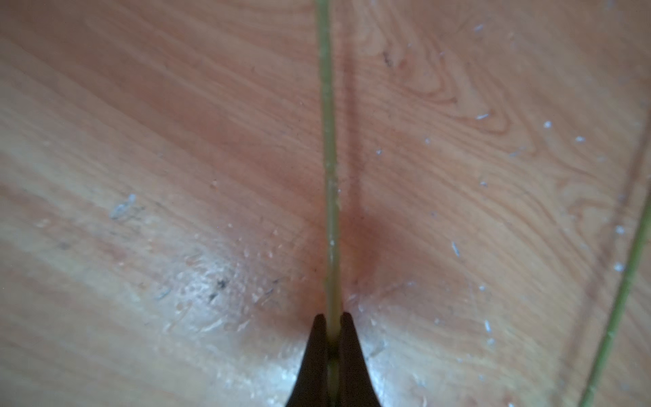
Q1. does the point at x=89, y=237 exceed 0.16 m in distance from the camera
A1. no

